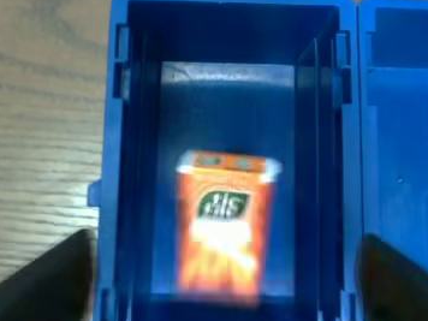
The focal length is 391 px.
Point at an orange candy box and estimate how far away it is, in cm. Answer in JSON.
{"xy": [226, 232], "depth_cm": 17.6}
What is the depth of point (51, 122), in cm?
23.4
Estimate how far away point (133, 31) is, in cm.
16.7
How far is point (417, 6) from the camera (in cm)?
15.7
